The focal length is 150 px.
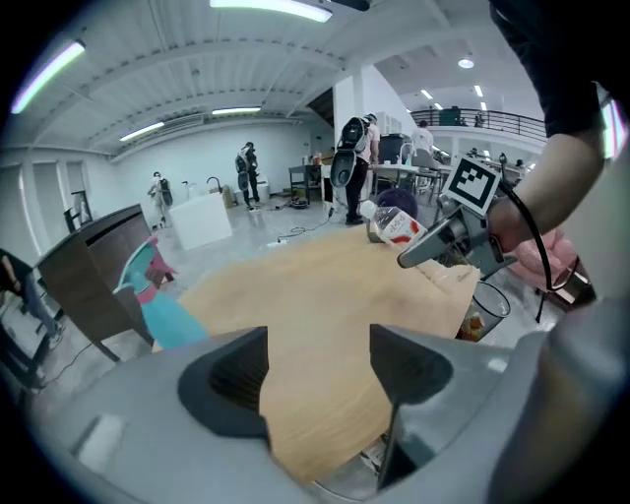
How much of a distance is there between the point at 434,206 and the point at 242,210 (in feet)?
12.60

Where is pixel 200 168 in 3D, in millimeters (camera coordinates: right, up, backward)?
(-3448, 2559, -3390)

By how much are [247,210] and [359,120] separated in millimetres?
2971

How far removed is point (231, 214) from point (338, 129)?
299.6cm

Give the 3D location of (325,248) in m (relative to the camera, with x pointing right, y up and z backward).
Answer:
(0.030, 0.020, -0.491)

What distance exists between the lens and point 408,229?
22.5 cm

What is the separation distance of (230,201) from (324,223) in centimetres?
345.6

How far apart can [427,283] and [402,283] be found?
7.0 cm

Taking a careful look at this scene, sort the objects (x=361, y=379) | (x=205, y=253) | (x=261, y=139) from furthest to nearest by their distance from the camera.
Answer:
(x=261, y=139) > (x=205, y=253) > (x=361, y=379)

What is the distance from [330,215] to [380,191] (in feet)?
3.19

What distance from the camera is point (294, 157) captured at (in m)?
4.73

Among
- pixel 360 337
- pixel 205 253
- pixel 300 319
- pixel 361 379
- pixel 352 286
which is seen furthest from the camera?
pixel 205 253

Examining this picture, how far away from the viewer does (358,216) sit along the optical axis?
6.536 feet

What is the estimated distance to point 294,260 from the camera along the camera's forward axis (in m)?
0.44

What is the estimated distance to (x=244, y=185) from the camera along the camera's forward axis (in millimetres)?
3409

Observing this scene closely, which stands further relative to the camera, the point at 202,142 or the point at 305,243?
the point at 202,142

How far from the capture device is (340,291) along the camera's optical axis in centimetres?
32.1

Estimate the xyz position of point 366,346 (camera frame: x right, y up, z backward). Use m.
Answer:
(0.080, -0.147, -0.208)

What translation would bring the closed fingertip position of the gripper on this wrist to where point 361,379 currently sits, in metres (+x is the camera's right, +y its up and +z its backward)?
(0.055, -0.120, -0.056)

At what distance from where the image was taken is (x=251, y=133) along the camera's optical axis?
12.062 ft

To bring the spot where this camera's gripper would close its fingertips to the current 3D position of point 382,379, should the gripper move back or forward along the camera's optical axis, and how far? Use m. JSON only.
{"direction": "back", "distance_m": 0.039}

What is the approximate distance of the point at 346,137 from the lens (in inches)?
57.76

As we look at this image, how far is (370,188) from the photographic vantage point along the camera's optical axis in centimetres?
243.1

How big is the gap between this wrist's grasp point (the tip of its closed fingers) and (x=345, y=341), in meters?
0.15

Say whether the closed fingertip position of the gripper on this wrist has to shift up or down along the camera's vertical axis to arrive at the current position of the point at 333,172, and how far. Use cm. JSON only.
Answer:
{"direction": "up", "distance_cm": 103.6}

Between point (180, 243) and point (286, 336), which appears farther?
point (180, 243)

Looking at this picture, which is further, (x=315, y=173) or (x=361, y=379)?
(x=315, y=173)
